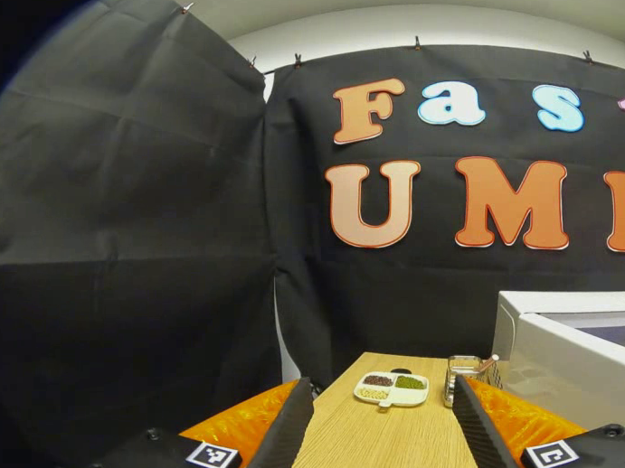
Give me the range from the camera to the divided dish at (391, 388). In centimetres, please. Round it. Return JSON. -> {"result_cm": 55}
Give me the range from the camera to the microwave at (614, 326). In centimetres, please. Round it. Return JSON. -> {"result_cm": 24}
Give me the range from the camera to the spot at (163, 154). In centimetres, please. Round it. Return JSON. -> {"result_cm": 69}
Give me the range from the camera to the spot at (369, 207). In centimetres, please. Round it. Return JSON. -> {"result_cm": 93}
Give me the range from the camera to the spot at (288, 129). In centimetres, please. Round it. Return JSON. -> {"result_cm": 115}
